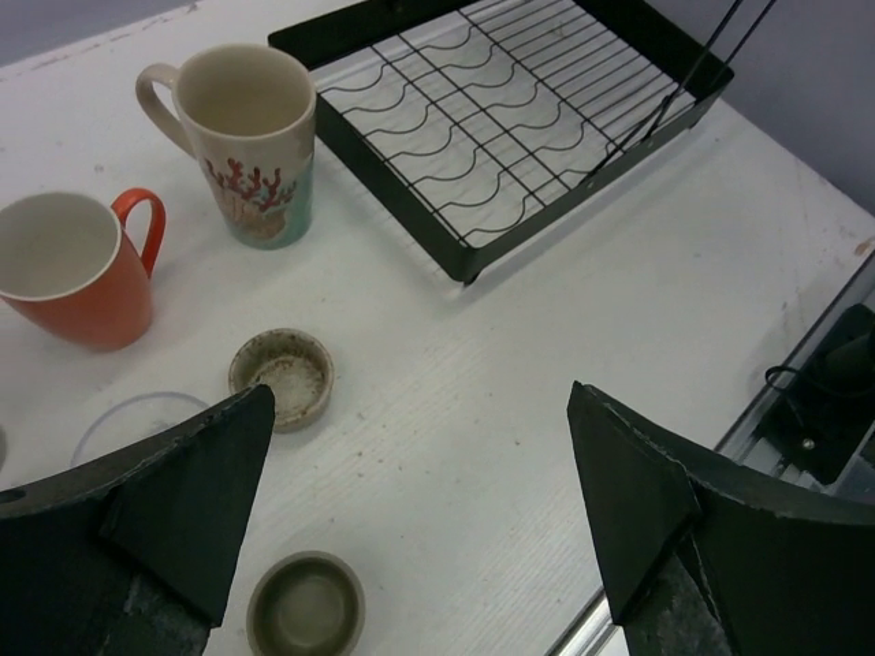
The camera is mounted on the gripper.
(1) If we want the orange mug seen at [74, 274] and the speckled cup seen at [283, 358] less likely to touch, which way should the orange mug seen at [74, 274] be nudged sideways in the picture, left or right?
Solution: left
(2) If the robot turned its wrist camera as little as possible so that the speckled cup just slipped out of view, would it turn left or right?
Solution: right
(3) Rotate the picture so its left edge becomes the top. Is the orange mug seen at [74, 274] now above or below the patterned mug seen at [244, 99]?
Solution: above
